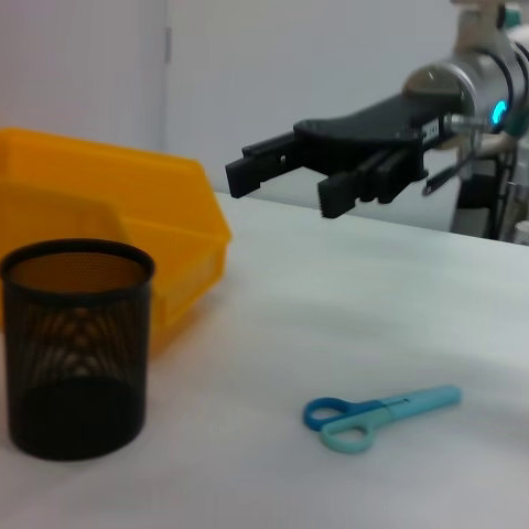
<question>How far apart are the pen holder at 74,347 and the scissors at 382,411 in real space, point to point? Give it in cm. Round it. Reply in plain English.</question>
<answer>The Euclidean distance from the pen holder at 74,347 to the scissors at 382,411 measures 20cm.</answer>
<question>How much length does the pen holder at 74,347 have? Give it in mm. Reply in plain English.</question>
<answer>The longest visible dimension of the pen holder at 74,347 is 129mm.</answer>
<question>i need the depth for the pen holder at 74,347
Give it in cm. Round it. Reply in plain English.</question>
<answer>The distance between the lens and the pen holder at 74,347 is 36cm.</answer>
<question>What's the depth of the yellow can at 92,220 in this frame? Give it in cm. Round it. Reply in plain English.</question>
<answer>The camera sees the yellow can at 92,220 at a depth of 45cm.</answer>
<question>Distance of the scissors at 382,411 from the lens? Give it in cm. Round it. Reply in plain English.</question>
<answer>Seen from the camera, the scissors at 382,411 lies at a depth of 44cm.</answer>
